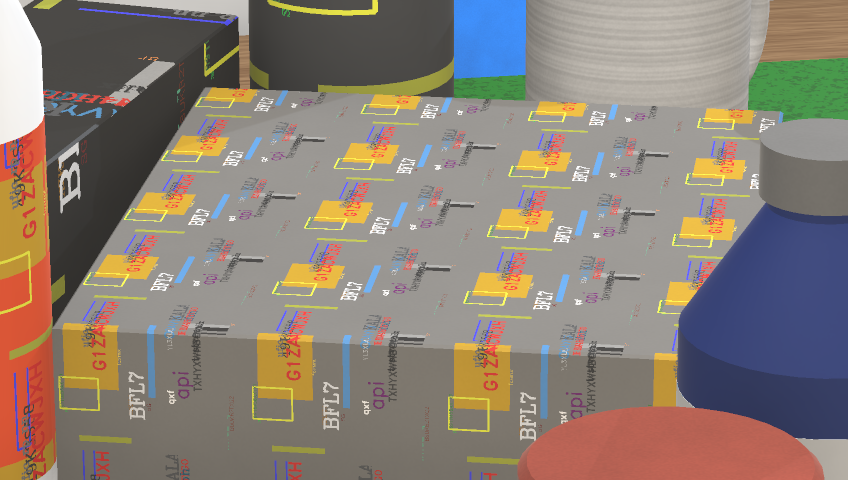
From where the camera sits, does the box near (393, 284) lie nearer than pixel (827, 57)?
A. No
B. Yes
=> B
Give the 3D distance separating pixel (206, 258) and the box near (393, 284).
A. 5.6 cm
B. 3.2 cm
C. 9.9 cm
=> A
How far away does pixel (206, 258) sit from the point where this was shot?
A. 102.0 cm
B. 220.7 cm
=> A
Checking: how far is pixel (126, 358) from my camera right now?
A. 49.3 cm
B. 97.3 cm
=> B
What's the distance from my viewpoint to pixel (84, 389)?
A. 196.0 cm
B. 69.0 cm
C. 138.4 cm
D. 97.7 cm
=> D
